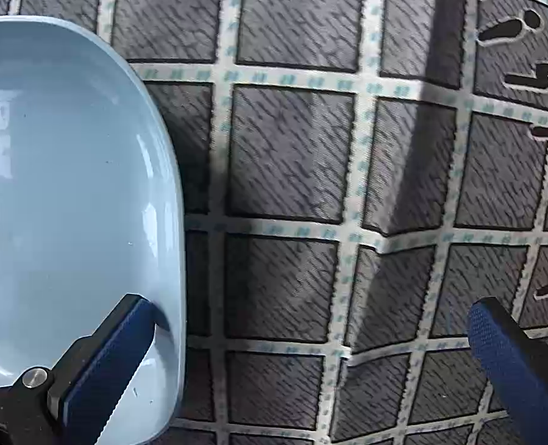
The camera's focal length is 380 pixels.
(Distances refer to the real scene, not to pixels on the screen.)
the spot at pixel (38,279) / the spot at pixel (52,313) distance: 1.9cm
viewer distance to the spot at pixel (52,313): 16.9cm
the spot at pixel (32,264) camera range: 16.6cm
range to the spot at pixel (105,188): 15.7cm
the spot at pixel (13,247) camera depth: 16.4cm
